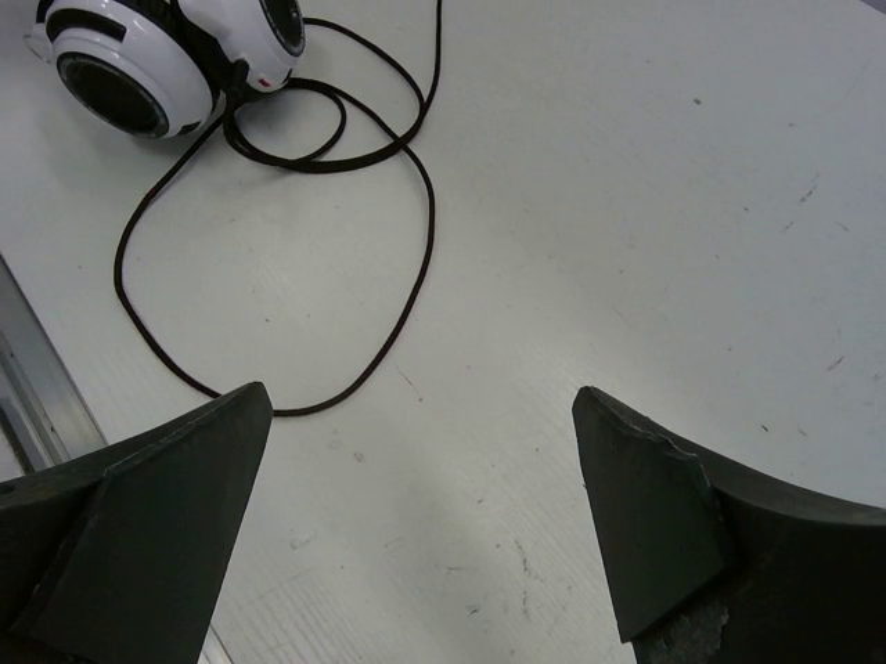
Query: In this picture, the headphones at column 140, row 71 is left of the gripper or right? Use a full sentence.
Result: Relative to the gripper, the headphones at column 140, row 71 is on the left.
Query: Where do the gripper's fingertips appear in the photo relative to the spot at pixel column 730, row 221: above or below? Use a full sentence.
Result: In the photo, the gripper's fingertips are below the spot at pixel column 730, row 221.
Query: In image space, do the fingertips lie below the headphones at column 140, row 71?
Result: Yes.
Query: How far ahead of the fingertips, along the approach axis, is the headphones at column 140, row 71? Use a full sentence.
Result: In the pointing direction, the distance still to close between the jaws and the headphones at column 140, row 71 is 24.6 centimeters.
